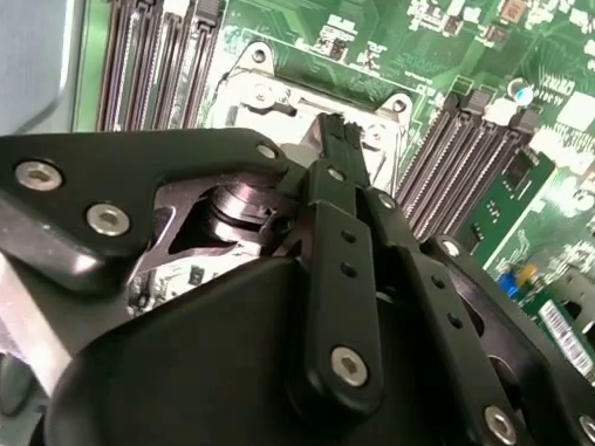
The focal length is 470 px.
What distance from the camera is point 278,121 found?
0.173 meters

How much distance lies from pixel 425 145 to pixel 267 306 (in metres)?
0.123

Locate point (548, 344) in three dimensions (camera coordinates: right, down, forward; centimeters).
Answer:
(5.9, 2.9, 11.0)

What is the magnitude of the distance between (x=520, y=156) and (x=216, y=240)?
0.124 m

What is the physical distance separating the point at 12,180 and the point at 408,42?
0.453 feet

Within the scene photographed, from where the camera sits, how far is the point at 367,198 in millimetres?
129

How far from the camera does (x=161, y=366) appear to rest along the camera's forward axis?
62mm

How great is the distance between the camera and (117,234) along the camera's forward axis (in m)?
0.073

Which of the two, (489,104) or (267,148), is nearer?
(267,148)

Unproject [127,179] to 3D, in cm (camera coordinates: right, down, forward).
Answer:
(-3.1, -0.8, 8.3)

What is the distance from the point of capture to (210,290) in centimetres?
7.9

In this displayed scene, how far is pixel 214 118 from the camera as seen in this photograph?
178 millimetres

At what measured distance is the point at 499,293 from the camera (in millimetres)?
122

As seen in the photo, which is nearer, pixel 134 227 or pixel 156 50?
pixel 134 227

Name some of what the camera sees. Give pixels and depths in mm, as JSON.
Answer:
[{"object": "socket", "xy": [269, 96], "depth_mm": 169}]

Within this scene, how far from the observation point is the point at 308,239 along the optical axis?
9.7 cm

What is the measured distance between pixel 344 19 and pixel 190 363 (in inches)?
5.31
